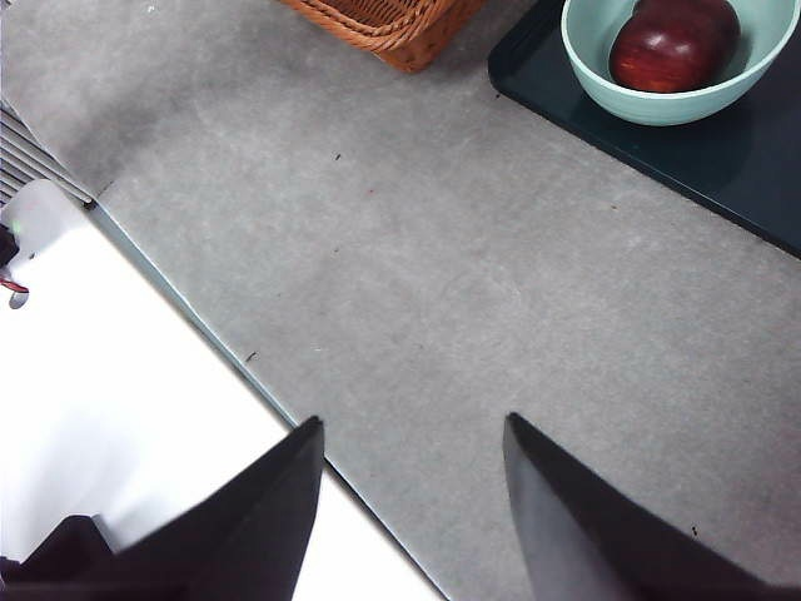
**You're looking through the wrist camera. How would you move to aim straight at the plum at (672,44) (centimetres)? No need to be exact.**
The end effector points straight at the plum at (672,44) after shifting 14 cm right and 9 cm up.

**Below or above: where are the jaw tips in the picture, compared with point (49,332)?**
In the picture, the jaw tips are below point (49,332).

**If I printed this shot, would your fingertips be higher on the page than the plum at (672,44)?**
No.

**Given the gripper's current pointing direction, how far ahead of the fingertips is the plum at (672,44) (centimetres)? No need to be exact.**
Along the gripper's pointing direction, the plum at (672,44) lies ahead of the fingertips by 23 cm.

